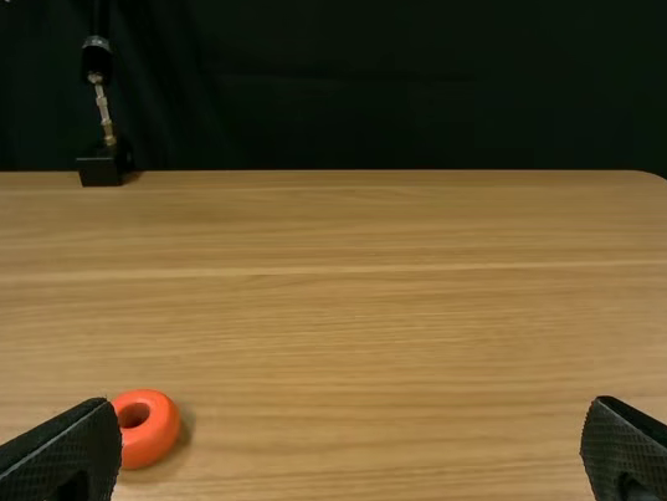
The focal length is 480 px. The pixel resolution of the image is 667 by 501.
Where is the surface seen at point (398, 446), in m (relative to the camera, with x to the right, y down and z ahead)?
(0.036, 0.109, 0.267)

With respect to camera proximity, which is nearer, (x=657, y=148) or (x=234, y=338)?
(x=234, y=338)

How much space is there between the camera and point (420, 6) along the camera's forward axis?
0.621 meters

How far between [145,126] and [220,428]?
538 mm

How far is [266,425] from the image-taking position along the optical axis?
0.918ft

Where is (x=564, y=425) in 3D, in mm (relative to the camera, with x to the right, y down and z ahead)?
(136, 104, 279)

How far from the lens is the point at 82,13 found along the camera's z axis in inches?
23.89

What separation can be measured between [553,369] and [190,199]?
401mm

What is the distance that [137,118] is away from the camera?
685 mm

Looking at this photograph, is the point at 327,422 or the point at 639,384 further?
the point at 639,384

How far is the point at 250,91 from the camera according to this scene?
2.204 ft

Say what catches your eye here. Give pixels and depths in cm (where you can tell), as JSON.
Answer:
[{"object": "orange ring", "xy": [153, 443]}, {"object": "dark curtain", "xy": [393, 61], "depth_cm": 65.6}]

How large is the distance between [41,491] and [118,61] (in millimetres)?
686

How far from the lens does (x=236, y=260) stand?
0.432 m

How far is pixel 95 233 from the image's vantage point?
1.551 feet

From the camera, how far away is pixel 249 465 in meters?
0.257

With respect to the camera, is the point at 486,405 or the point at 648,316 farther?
the point at 648,316

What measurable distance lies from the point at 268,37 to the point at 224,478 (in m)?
0.557
